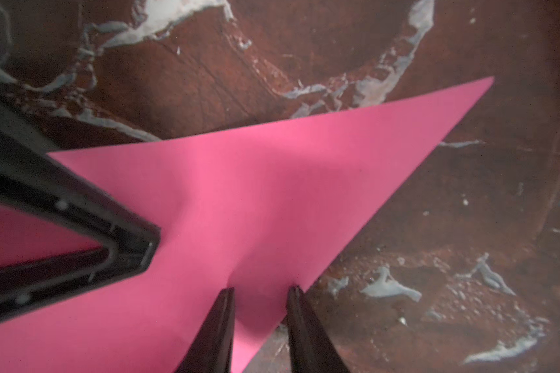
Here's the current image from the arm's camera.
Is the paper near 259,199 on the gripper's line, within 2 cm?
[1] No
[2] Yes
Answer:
[1]
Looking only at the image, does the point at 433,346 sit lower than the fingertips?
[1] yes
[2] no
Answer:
[1]
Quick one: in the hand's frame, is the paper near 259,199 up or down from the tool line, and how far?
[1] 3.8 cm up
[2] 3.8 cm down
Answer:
[1]
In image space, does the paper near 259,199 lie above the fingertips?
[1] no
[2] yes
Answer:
[2]
